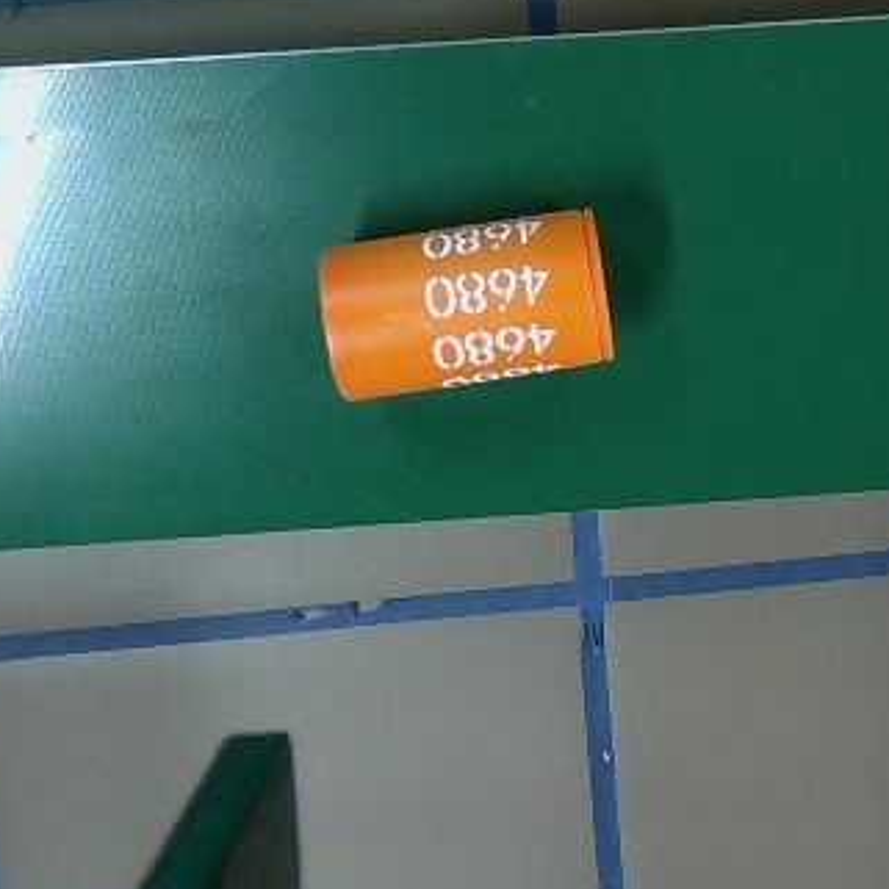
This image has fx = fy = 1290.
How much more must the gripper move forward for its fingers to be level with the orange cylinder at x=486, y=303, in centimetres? 21 cm
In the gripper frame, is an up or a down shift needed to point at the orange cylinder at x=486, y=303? up
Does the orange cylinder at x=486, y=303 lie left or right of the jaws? left
